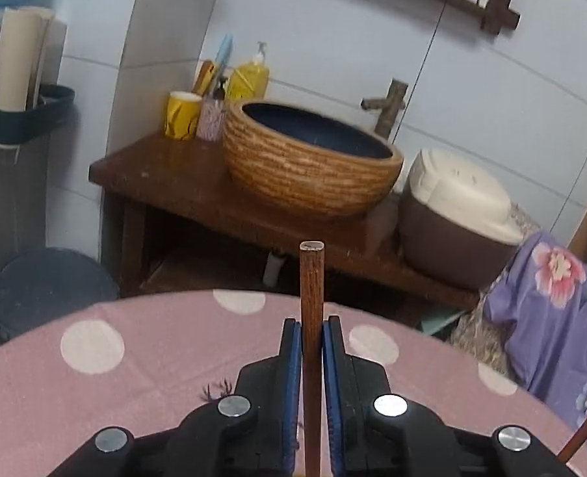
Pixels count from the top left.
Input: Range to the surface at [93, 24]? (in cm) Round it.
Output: Approximately 63 cm
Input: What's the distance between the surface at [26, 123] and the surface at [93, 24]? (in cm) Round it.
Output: Approximately 25 cm
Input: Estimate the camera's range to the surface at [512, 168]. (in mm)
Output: Approximately 1014 mm
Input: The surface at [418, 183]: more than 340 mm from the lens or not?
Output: Yes
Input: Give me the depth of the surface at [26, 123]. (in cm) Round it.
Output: Approximately 53 cm
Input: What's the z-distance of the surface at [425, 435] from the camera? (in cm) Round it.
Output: Approximately 7 cm
